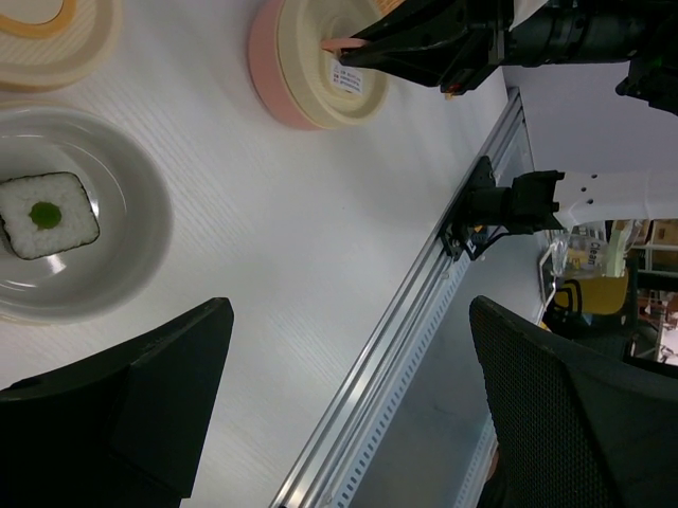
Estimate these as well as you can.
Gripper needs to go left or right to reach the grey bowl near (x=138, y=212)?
Left
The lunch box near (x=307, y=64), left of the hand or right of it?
Left
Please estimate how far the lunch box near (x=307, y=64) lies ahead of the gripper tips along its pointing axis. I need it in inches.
~8.9 inches
